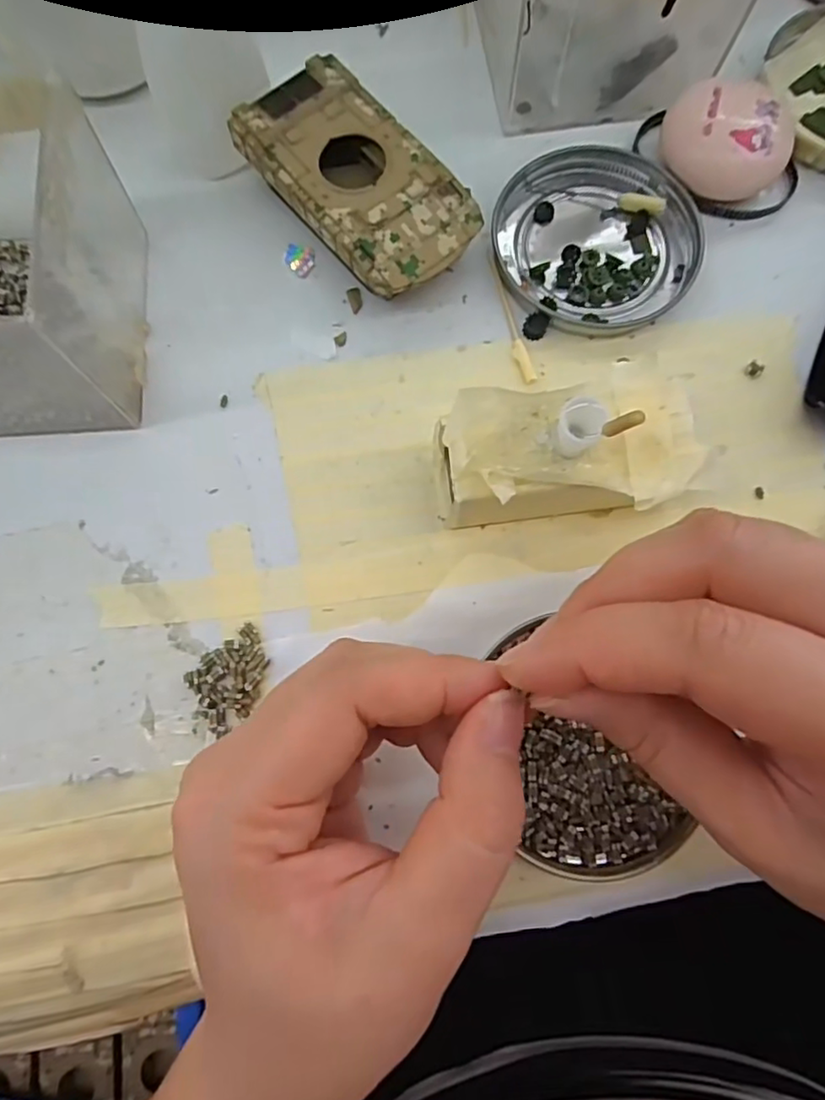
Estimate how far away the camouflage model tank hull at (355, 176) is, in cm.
23.9
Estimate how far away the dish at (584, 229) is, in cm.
24.4
